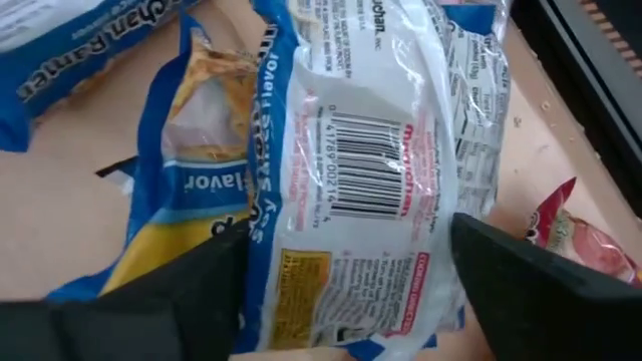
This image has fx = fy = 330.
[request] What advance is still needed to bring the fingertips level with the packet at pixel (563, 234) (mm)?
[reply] 54 millimeters
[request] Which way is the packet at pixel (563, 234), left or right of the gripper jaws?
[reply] right
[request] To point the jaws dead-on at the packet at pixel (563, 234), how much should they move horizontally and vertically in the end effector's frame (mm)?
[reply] right: 117 millimeters and down: 30 millimeters
